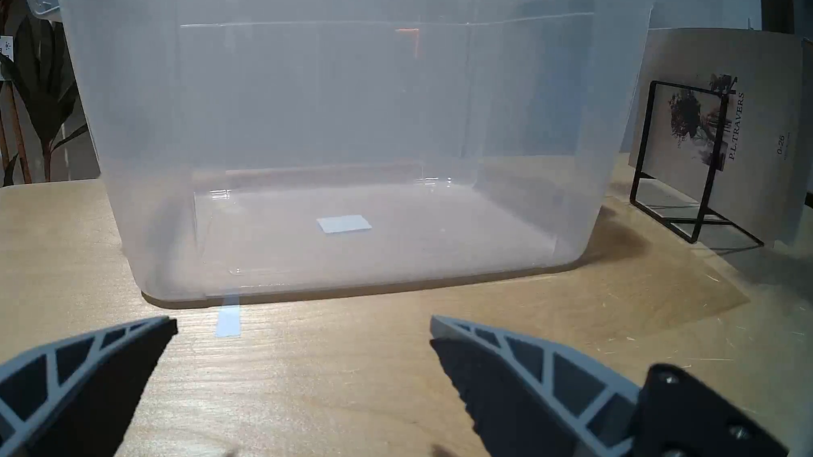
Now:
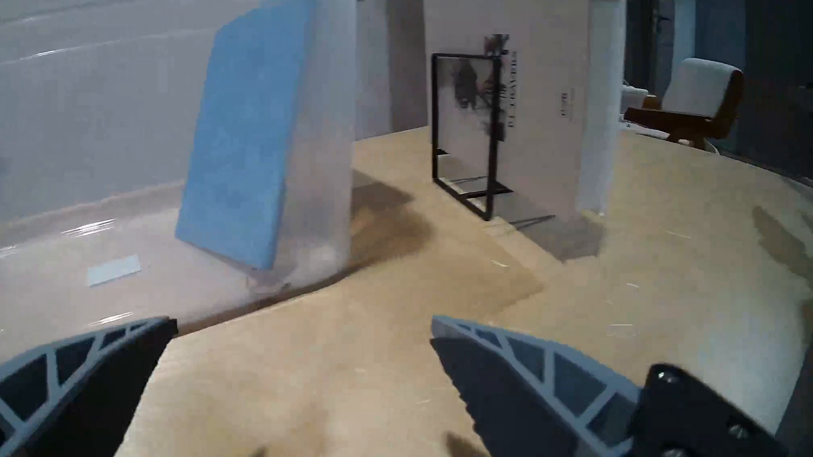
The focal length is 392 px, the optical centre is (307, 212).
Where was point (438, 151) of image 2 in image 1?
[641, 174]
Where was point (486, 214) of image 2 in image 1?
[691, 237]
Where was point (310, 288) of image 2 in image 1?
[551, 270]
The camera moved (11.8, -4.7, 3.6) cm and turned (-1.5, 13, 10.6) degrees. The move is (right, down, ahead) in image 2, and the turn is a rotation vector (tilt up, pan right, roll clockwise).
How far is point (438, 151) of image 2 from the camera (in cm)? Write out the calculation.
Same point in image 1: (641, 174)
Lens distortion: too large to triangulate
Depth ≈ 43.3 cm
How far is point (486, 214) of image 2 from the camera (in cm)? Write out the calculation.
Same point in image 1: (691, 237)
Lens distortion: too large to triangulate
Depth ≈ 34.1 cm
